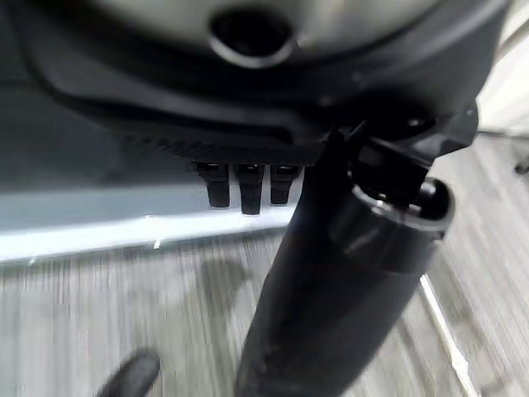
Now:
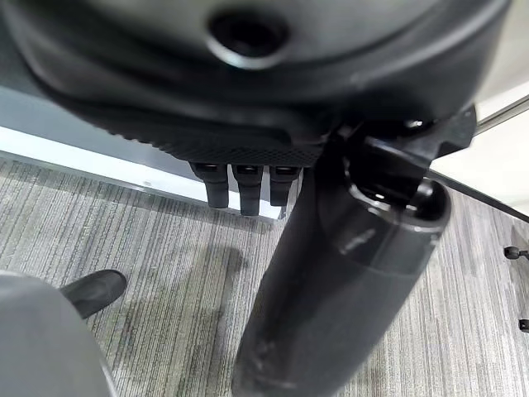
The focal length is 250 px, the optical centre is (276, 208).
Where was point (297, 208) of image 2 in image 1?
on the gripper
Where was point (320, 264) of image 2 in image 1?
on the gripper
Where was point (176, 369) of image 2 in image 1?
hidden
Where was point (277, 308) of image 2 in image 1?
on the gripper
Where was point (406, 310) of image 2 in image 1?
[477, 247]
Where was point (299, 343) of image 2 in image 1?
moved
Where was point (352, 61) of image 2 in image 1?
on the gripper
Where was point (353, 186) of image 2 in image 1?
on the gripper
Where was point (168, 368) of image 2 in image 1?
hidden
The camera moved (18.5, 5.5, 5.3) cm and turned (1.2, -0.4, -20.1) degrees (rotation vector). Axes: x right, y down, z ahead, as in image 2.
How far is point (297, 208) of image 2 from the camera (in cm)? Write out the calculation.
Match in image 1: it moves with the camera, so can't triangulate
Estimated depth ≈ 7.3 cm
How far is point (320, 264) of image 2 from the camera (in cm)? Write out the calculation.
Match in image 1: it moves with the camera, so can't triangulate
Estimated depth ≈ 6.4 cm
